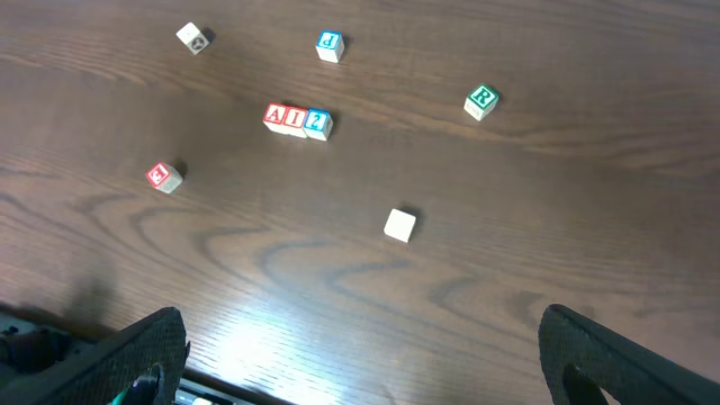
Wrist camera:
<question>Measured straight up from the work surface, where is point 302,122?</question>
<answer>3.0 cm</answer>
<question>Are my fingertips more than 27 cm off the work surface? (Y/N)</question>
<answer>Y</answer>
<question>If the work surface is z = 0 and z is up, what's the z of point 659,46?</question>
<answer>0.0 cm</answer>
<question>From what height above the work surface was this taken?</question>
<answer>47.2 cm</answer>
